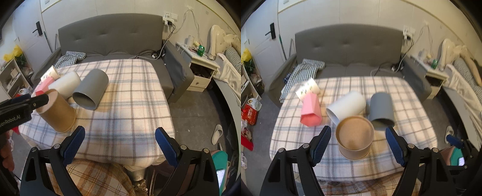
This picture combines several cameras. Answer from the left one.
Question: does the spot at pixel [156, 163] exceed 8 centimetres in distance from the camera
Reply YES or NO.
Answer: YES

Question: How much distance separates the camera from the spot at pixel [101, 142]? Use cm. Digits only.
Answer: 19

Question: What's the camera's distance to the spot at pixel [130, 157]? Use cm. Digits only.
Answer: 17

